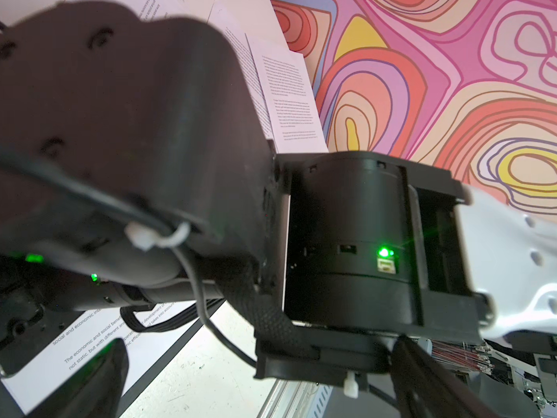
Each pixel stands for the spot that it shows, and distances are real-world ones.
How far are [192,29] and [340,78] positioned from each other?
67.1 cm

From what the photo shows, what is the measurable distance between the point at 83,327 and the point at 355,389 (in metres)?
0.25

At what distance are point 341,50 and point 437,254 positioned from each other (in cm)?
62.7

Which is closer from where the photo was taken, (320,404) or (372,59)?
(320,404)

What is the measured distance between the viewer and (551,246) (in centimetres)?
14.7

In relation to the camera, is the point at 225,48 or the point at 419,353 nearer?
the point at 225,48

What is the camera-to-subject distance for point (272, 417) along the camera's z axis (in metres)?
0.39

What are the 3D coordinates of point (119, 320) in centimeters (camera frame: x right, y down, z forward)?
(-16.0, 10.4, 25.2)

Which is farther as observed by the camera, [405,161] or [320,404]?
[320,404]

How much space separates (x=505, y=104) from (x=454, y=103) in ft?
0.26

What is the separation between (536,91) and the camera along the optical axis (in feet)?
1.67

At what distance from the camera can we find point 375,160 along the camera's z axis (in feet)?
0.41

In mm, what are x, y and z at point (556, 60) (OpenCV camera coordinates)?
(465, -234, 482)

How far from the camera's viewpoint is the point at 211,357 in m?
0.33

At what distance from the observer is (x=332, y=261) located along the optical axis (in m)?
0.11

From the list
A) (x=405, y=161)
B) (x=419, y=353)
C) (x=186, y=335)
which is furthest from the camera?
(x=186, y=335)

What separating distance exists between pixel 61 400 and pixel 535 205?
781 mm

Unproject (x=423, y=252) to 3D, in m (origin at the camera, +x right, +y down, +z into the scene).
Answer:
(0.059, 0.017, 0.115)

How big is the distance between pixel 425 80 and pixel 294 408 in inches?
24.94

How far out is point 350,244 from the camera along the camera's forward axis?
0.11m

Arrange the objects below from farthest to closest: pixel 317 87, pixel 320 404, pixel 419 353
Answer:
pixel 317 87
pixel 320 404
pixel 419 353

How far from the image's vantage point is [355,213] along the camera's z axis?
113mm

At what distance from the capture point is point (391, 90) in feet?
2.02
